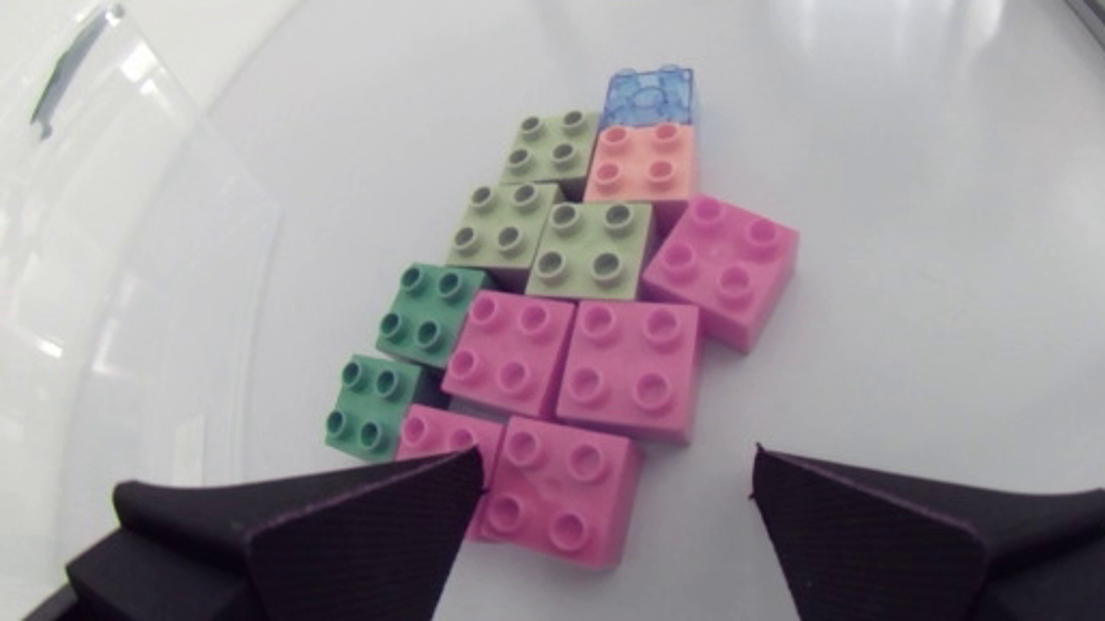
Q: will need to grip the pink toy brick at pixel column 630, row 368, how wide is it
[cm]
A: about 3.1 cm
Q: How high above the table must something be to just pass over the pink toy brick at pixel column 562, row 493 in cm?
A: about 2.3 cm
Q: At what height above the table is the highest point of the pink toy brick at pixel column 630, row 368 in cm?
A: about 2.3 cm
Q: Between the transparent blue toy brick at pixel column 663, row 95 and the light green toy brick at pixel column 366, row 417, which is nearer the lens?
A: the light green toy brick
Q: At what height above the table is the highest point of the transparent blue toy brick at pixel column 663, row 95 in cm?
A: about 1.9 cm
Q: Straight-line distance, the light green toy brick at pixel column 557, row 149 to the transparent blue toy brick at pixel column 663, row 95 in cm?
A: about 4.1 cm
